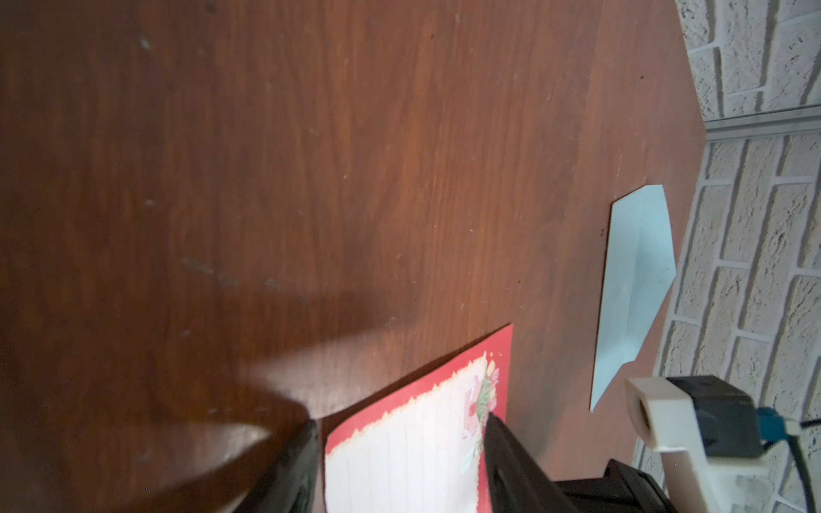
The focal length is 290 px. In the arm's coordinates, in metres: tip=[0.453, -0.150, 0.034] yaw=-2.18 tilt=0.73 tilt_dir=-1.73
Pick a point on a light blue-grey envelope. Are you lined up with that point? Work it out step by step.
Light blue-grey envelope: at (639, 264)
Where the gripper would land if lowered straight down: (366, 403)
Offset right in the image ≈ 0.389 m
Offset up in the image ≈ 0.009 m
Image right, in the arm's axes = (cos(yaw), sin(yaw)) = (cos(-2.18), sin(-2.18)) = (-0.572, -0.820)
Image up, in the arm's axes = (-sin(yaw), cos(yaw)) = (0.820, -0.572)
Move = offset right * image right + offset up * image up = 0.389 * (-0.572, -0.820) + 0.009 * (0.820, -0.572) = (-0.215, -0.324) m
Target = tip + move = (0.453, -0.150) + (-0.215, -0.324) = (0.238, -0.474) m
Distance to move = sqrt((-0.215)^2 + (-0.324)^2) = 0.389 m
Lined up (within 0.02 m)? 0.389 >= 0.02, so no
